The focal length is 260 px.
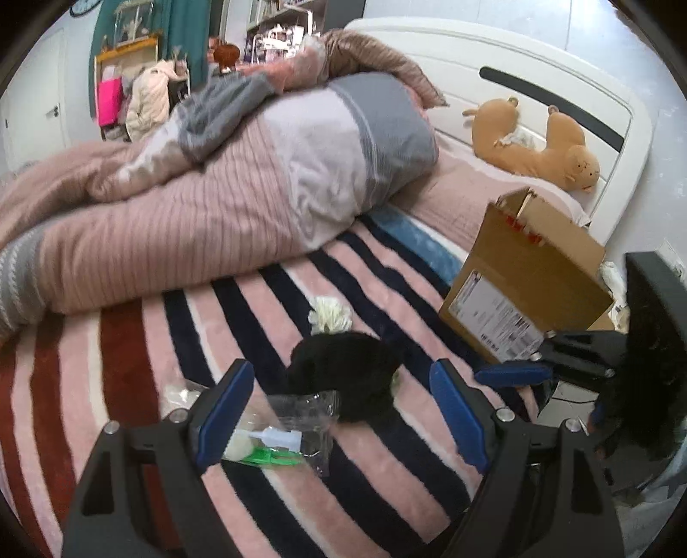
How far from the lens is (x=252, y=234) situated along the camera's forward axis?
30.7 centimetres

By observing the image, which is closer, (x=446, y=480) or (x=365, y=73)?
(x=446, y=480)

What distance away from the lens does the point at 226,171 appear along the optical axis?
12.69 inches

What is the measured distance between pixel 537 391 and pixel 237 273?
1.434 ft

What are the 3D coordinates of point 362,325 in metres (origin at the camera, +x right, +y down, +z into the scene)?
(0.024, 0.042, 0.310)

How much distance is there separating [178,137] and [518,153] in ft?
2.724

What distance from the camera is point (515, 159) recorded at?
577 millimetres

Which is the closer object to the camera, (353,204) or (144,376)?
(144,376)

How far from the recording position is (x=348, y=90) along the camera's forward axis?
41.9 cm

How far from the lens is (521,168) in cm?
56.8

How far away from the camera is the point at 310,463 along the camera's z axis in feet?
0.631

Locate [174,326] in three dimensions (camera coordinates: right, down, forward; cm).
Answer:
(-20.0, 4.3, 26.7)

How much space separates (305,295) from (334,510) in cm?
24.5

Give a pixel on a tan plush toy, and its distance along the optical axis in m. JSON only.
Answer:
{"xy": [535, 155], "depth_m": 0.526}

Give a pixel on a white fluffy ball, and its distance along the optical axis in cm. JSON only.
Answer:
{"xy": [329, 314], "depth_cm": 27.6}

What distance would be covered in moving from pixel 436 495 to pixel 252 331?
0.260m

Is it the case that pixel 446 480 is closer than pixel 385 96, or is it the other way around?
pixel 446 480

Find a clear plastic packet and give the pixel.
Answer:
[288,434]

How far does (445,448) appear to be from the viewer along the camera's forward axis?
213 mm

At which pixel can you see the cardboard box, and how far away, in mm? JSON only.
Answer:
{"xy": [528, 283], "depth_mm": 206}

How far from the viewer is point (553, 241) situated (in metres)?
0.282
